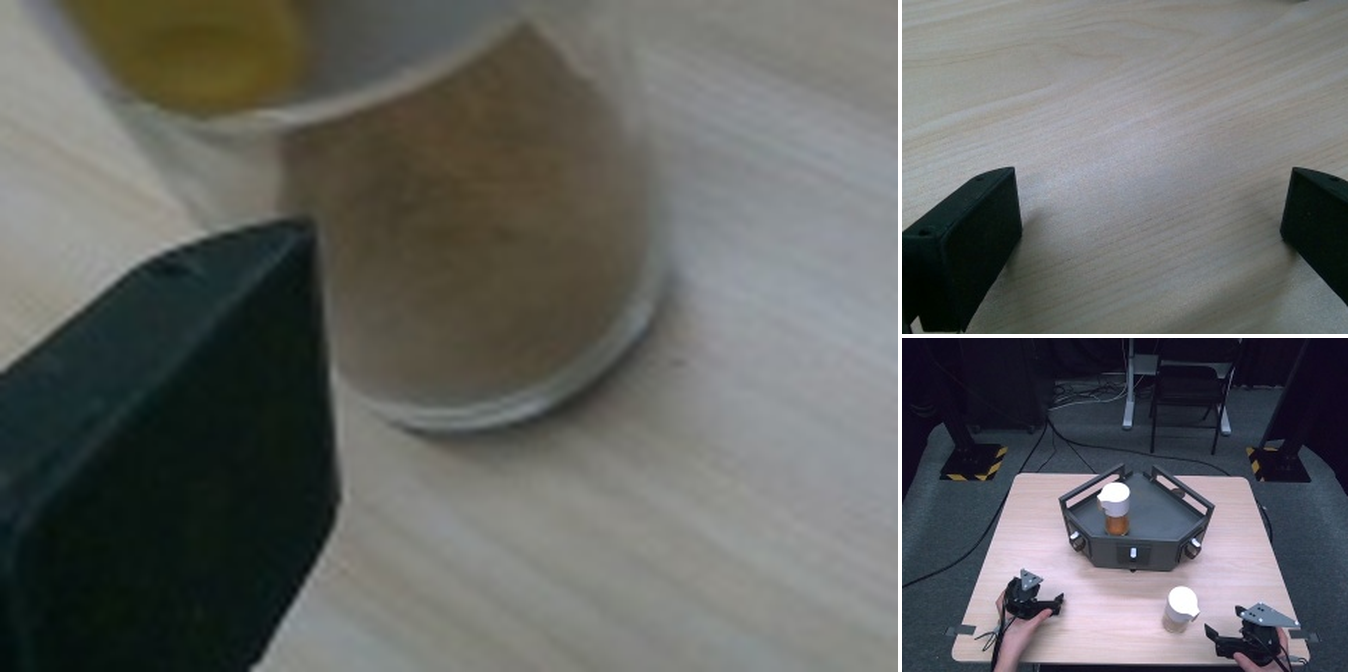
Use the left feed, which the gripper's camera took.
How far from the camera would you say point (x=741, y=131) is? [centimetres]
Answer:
22.5cm
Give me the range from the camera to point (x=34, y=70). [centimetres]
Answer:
27.6cm
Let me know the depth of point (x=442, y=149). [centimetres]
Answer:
15.6cm
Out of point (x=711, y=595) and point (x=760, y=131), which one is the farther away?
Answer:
Point (x=760, y=131)
